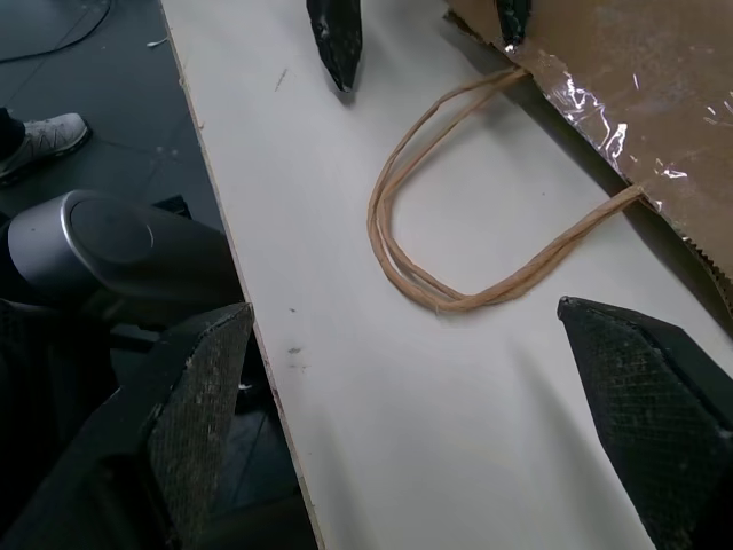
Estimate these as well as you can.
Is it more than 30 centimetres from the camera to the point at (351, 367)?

No

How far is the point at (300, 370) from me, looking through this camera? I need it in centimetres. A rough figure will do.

15 centimetres

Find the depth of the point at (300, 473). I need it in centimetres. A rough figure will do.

14 centimetres

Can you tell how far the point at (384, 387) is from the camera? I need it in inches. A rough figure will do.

6 inches

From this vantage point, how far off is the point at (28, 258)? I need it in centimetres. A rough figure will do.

32 centimetres

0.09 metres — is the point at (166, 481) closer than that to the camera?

Yes

